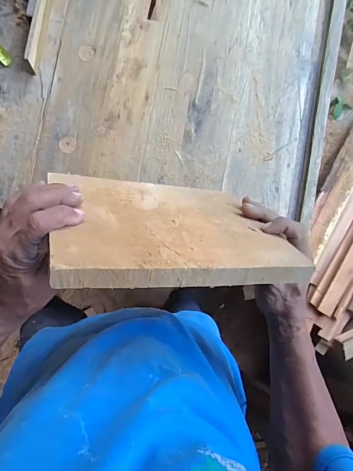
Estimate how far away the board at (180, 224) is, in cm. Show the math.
Endpoints: (49, 262), (313, 262)
Real size ~ 29.3 cm
Size in pixels = 313 - 49 = 264 px
Focal length ~ 330 px
Distance from the camera = focal length * real size / size in pixels = 330 * 29.3 / 264 = 36.6 cm
